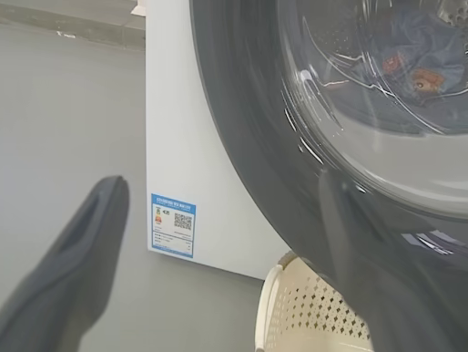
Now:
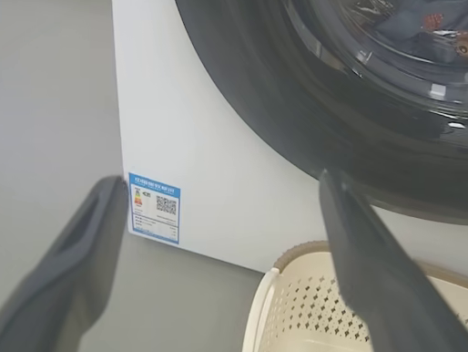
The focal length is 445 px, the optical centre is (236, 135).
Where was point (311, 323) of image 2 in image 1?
[311, 321]
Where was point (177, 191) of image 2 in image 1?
[192, 208]
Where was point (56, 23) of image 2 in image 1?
[69, 73]
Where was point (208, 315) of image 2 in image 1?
[220, 317]
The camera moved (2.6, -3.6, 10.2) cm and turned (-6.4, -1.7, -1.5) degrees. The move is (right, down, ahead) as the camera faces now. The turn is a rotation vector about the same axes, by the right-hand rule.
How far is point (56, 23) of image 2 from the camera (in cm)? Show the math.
Same point in image 1: (69, 73)
Lens distortion: small
With the camera's turn undone = (69, 73) rotated by (6.4, 1.7, 1.5) degrees = (83, 18)
Parallax in x = 83 - 56 = 27 px
Pixels from centre = 83 - 236 = -153 px
Depth = (focal length × move right - pixels from centre × move ahead) / parallax = (445 × 2.6 - (-153) × 10.2) / 27 = (1157 - (-1560.6)) / 27 = 2717.6 / 27 = 100.7 cm
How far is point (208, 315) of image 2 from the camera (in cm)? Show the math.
Same point in image 1: (220, 317)
Lens distortion: small
With the camera's turn undone = (220, 317) rotated by (6.4, 1.7, 1.5) degrees = (230, 261)
Parallax in y = 261 - 315 = -54 px
Pixels from centre = 261 - 135 = 126 px
Depth = (focal length × move down - pixels from centre × move ahead) / parallax = (445 × (-3.6) - 126 × 10.2) / (-54) = (-1602 - 1285.2) / (-54) = -2887.2 / (-54) = 53.5 cm
